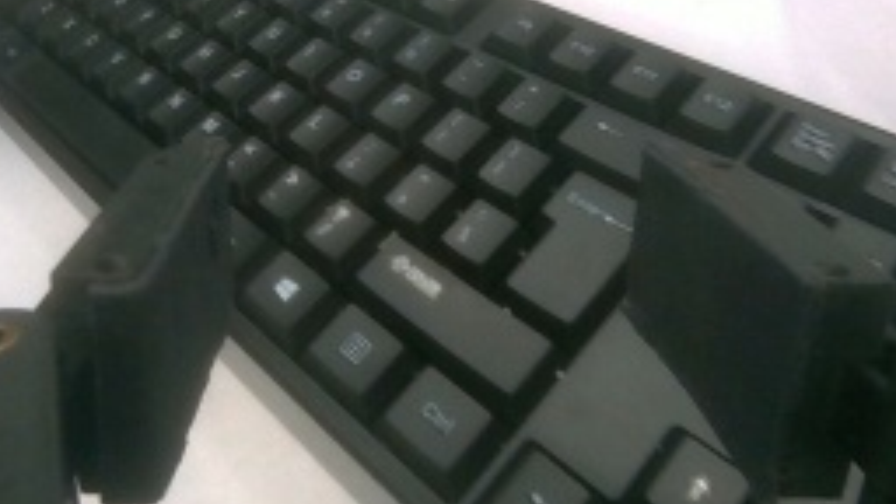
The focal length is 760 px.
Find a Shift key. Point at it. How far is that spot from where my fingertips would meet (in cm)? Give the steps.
Where the fingertips would meet: pixel (422, 198), depth ≈ 11.2 cm
Shift key: pixel (484, 344), depth ≈ 15.3 cm
Ahead = object depth − fingertip depth = 15.3 − 11.2 = 4.1 cm
Right of the fingertips ≈ 1.6 cm
Down from the fingertips ≈ 3.3 cm
Straight-line distance = √(ahead² + right² + down²) = √(4.1² + 1.6² + 3.3²) = 5.5 cm
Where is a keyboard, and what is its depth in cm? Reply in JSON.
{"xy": [439, 113], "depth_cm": 20.2}
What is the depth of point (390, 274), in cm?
17.0
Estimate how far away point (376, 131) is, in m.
0.205
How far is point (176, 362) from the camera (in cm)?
7.6
